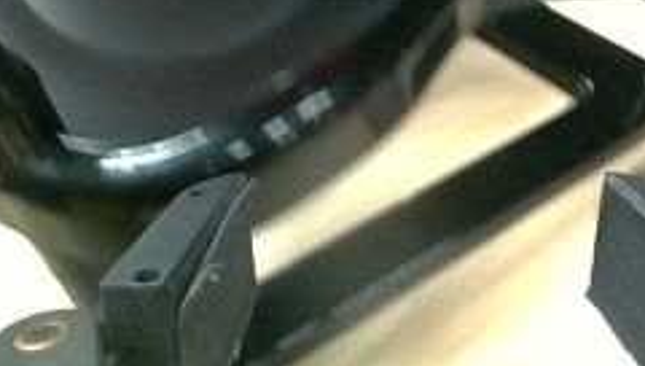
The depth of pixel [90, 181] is 11 centimeters.
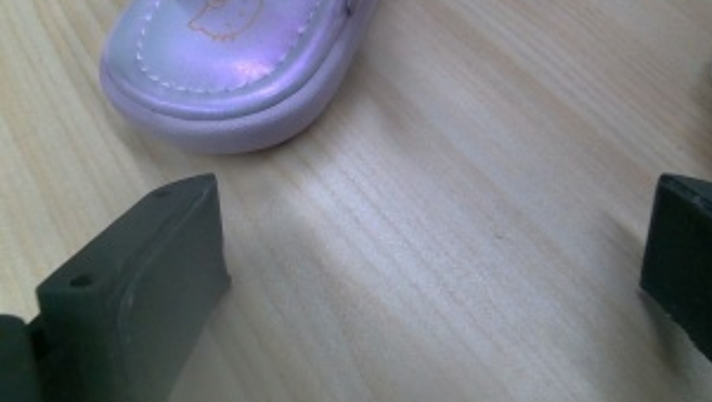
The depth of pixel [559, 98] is 12 centimeters.
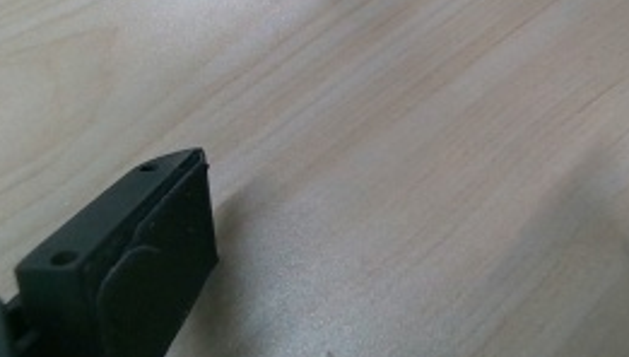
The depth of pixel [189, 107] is 12 centimeters.
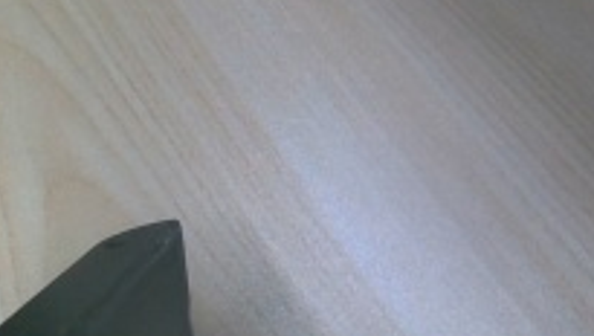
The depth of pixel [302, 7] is 14 centimeters.
